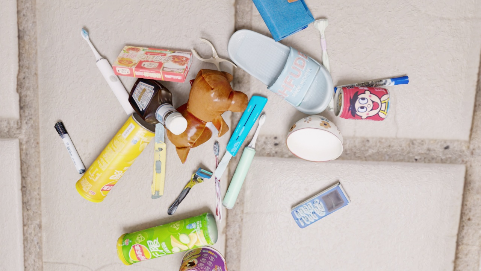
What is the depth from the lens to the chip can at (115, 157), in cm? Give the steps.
Edge pixels: (146, 121), (84, 198)
Real span parallel to the image plane ≈ 21.8 cm
Span in the image = √((146 − 84)² + (198 − 121)²) = 99 px
Focal length ≈ 340 px
Distance = focal length × real span ÷ span in the image = 340 × 21.8 ÷ 99 = 74.9 cm
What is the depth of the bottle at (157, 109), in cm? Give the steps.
Edge pixels: (132, 86), (186, 128)
Real span parallel to the image plane ≈ 13.7 cm
Span in the image = √((186 − 132)² + (128 − 86)²) = 68 px
Distance = focal length × real span ÷ span in the image = 340 × 13.7 ÷ 68 = 68.5 cm
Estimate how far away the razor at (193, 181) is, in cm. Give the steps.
Edge pixels: (167, 213), (209, 171)
Real span parallel to the image plane ≈ 13.5 cm
Span in the image = √((209 − 167)² + (213 − 171)²) = 59 px
Distance = focal length × real span ÷ span in the image = 340 × 13.5 ÷ 59 = 77.8 cm
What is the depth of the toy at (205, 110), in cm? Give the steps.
Edge pixels: (232, 75), (171, 142)
Real span parallel to the image plane ≈ 18.7 cm
Span in the image = √((232 − 171)² + (142 − 75)²) = 91 px
Distance = focal length × real span ÷ span in the image = 340 × 18.7 ÷ 91 = 69.9 cm
